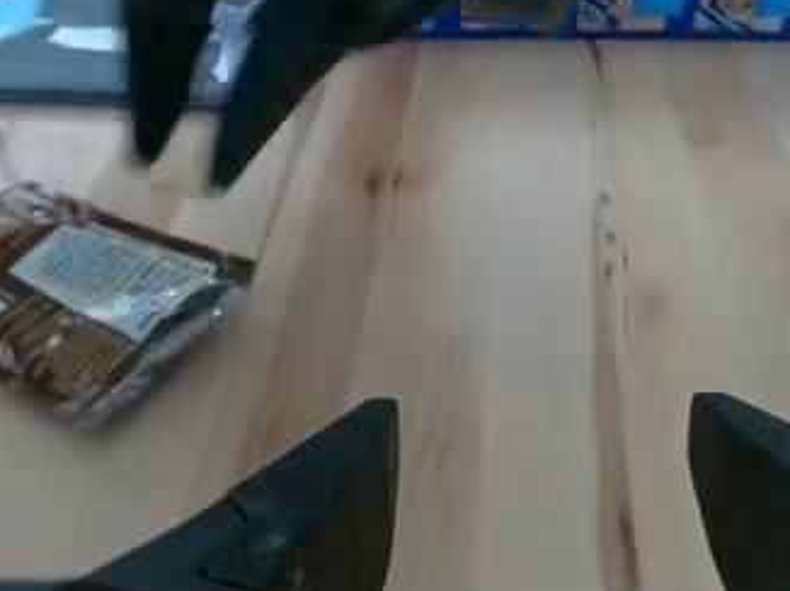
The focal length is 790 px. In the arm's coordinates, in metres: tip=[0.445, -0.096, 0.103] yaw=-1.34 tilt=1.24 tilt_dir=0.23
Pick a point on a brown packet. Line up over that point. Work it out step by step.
Brown packet: pixel (49, 299)
Going straight down, the gripper lands: below the picture
Error right in the picture ≈ -0.152 m
Error up in the picture ≈ 0.131 m
Picture right, in the arm's axes = (cos(yaw), sin(yaw)) = (cos(-1.34), sin(-1.34)) = (0.229, -0.973)
Picture up, in the arm's axes = (-sin(yaw), cos(yaw)) = (0.973, 0.229)
Move = error right × picture right + error up × picture up = -0.152 × (0.229, -0.973) + 0.131 × (0.973, 0.229) = (0.093, 0.178) m
New position = tip + move = (0.445, -0.096) + (0.093, 0.178) = (0.538, 0.082) m
Distance to move = √(0.093² + 0.178²) = 0.201 m
Lined up already (within 0.02 m)? 0.201 ≥ 0.02, so no
